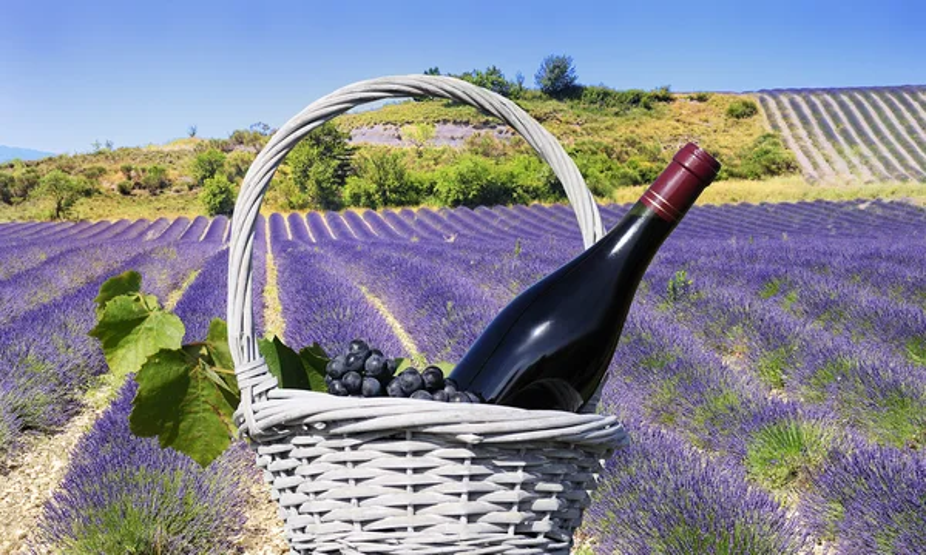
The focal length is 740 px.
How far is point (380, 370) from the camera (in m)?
0.938
